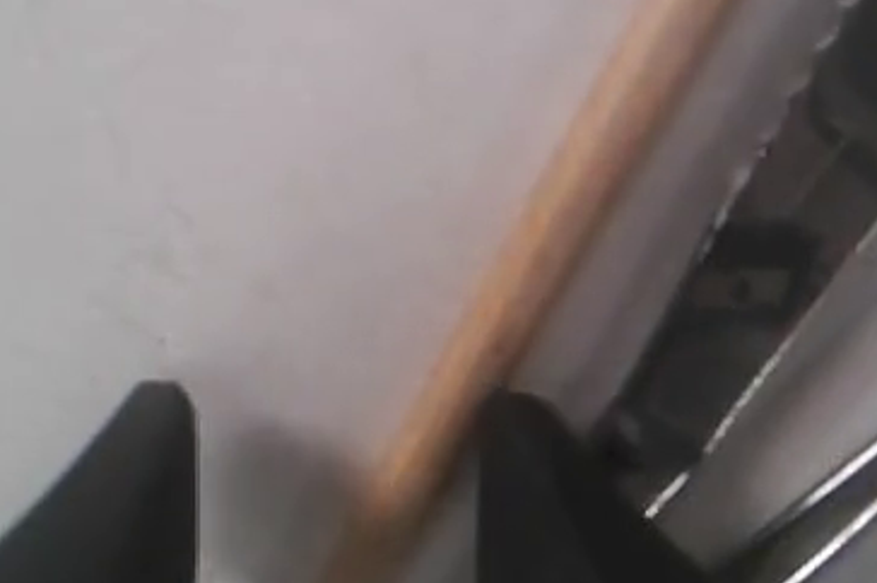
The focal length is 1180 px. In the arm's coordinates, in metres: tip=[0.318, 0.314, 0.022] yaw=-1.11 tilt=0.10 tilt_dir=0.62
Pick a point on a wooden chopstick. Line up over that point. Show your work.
Wooden chopstick: at (617, 162)
Spot straight below the gripper: (343, 460)
Offset right in the picture: about 0.029 m
Offset up in the picture: about 0.037 m
Picture right, in the arm's axes = (cos(yaw), sin(yaw)) = (cos(-1.11), sin(-1.11)) = (0.445, -0.896)
Picture up, in the arm's axes = (-sin(yaw), cos(yaw)) = (0.896, 0.445)
Move = offset right * picture right + offset up * picture up = 0.029 * (0.445, -0.896) + 0.037 * (0.896, 0.445) = (0.046, -0.010) m
New position = tip + move = (0.318, 0.314) + (0.046, -0.010) = (0.364, 0.304) m
Length of the move = sqrt(0.046^2 + (-0.010)^2) = 0.047 m
Lined up already (within 0.02 m)? 0.047 >= 0.02, so no
